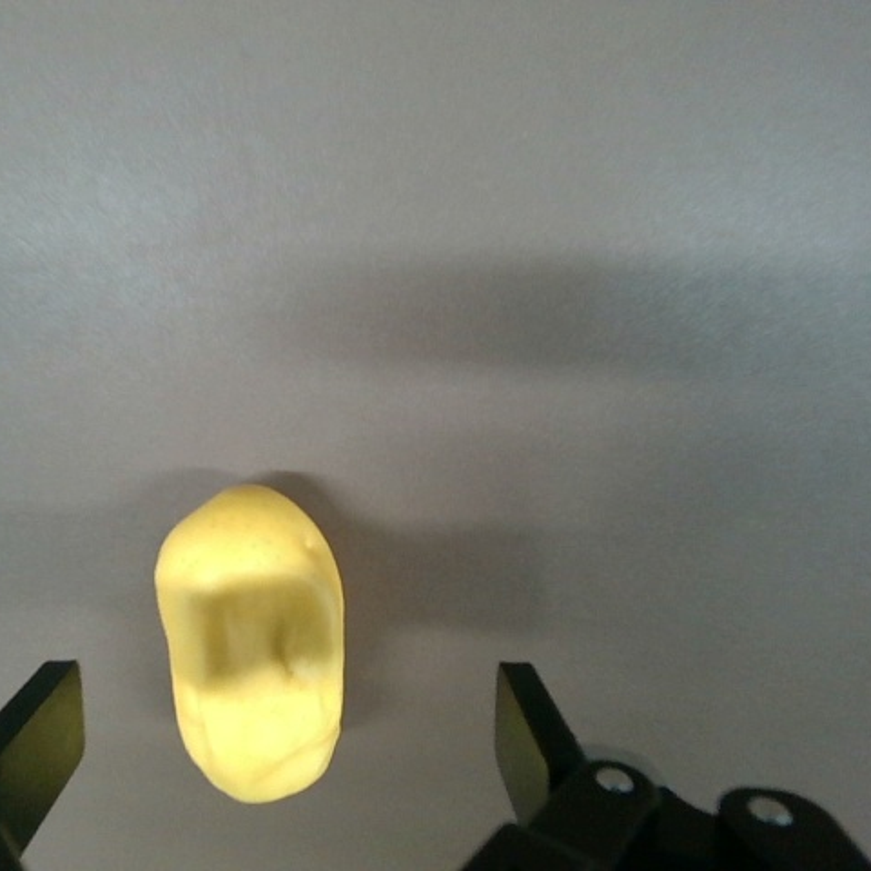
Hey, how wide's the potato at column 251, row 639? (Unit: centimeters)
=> Roughly 4.8 centimeters.
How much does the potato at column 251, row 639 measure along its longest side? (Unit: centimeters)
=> Roughly 8.6 centimeters.
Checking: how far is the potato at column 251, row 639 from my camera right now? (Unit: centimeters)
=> Roughly 18.1 centimeters.
